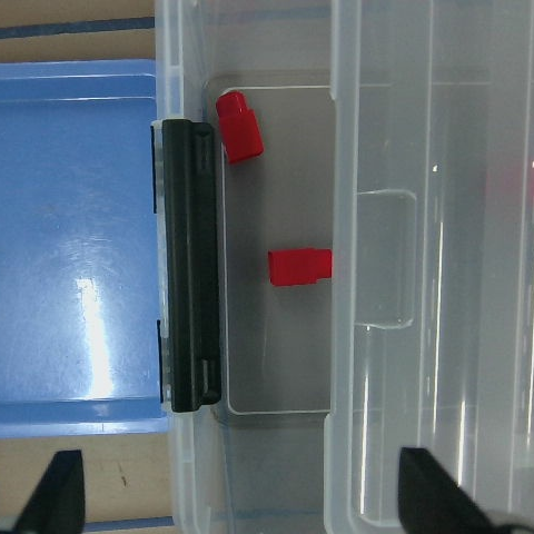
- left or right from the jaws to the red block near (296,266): Right
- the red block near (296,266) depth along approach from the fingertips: 11.4 inches
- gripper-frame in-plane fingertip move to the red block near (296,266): Right: 2.7 inches, up: 1.2 inches
